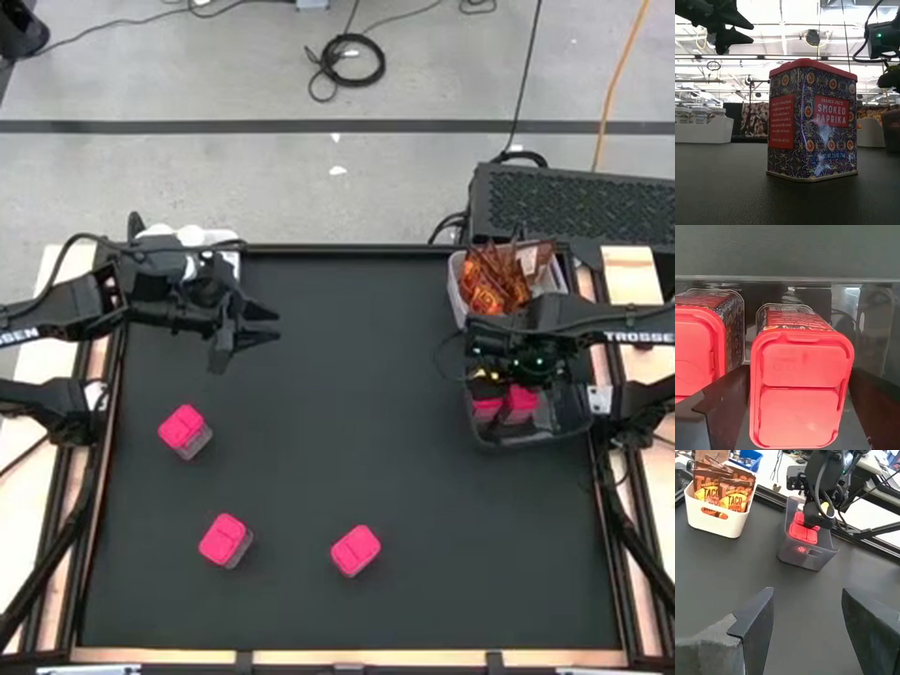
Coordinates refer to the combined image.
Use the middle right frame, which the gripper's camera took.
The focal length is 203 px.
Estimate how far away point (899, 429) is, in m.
0.066
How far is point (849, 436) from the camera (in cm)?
22.1
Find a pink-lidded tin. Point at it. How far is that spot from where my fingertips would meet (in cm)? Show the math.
Where the fingertips would meet: pixel (802, 373), depth ≈ 10.9 cm
Pink-lidded tin: pixel (799, 388), depth ≈ 9.3 cm
Forward = object depth - fingertip depth = 9.3 - 10.9 = -1.6 cm
Right of the fingertips ≈ -0.3 cm
Down from the fingertips ≈ 0.5 cm
Distance = sqrt(forward^2 + right^2 + down^2) = sqrt((-1.6)^2 + (-0.3)^2 + 0.5^2) = 1.7 cm
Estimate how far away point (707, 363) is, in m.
0.089
